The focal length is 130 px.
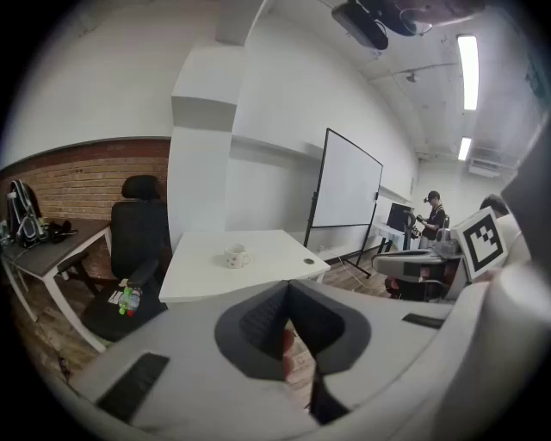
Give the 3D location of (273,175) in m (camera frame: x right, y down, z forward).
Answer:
(-0.049, -0.415, 1.205)

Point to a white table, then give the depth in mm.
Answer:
[259, 271], 588 mm

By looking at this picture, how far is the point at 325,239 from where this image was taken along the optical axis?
1.773 meters

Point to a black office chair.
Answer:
(142, 242)

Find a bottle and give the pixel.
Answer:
(133, 299)

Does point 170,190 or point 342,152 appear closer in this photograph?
point 170,190

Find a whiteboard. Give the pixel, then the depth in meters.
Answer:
[349, 185], 1.254 meters

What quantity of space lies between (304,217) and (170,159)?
137.8 cm

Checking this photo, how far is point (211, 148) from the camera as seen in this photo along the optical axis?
2.484ft

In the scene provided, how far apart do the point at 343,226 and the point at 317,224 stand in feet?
1.399

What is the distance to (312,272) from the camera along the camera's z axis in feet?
2.136

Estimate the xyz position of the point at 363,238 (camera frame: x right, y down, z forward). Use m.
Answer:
(1.721, 0.396, 2.335)

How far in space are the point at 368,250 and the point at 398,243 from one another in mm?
1090

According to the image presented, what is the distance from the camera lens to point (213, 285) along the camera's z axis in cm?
44.9

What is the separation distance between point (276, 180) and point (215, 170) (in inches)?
23.33

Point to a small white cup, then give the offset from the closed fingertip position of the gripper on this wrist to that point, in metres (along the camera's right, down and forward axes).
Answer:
[234, 256], offset (-0.203, 0.115, 0.440)

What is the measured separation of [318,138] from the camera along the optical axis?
1.137 meters

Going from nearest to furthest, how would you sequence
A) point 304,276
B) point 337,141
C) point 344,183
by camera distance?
point 304,276, point 337,141, point 344,183

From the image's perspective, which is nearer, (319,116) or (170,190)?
(170,190)

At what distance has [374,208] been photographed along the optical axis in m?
1.655

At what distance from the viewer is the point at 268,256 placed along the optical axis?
729 millimetres

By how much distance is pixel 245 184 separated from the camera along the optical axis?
1.115 m
